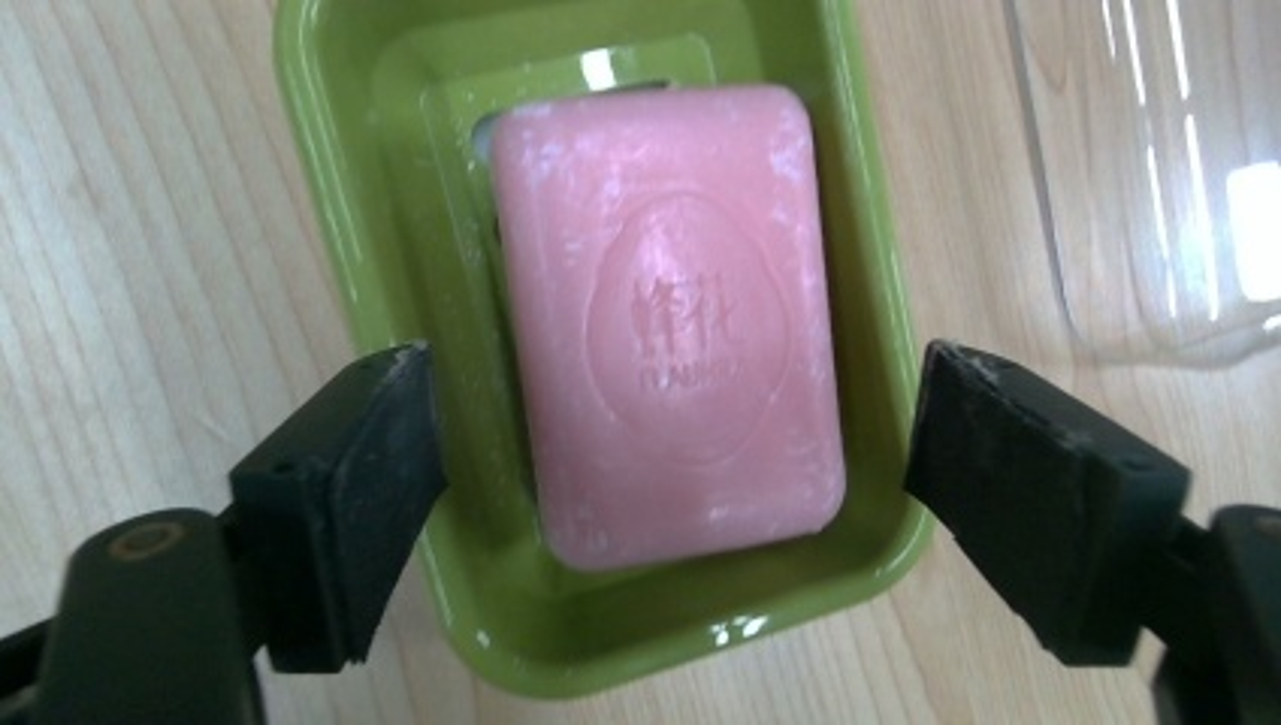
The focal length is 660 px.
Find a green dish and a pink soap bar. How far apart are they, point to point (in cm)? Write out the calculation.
Green dish: pixel (397, 67), depth ≈ 11.0 cm
Pink soap bar: pixel (657, 188), depth ≈ 10.2 cm
Offset across the image ≈ 4.9 cm
Depth offset = 11.0 - 10.2 = 0.8 cm
Distance = √(offset across the image² + depth offset²) = √(4.9² + 0.8²) = 5.0 cm
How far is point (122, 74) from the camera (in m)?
0.124
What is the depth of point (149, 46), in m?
0.125
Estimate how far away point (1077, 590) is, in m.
0.065
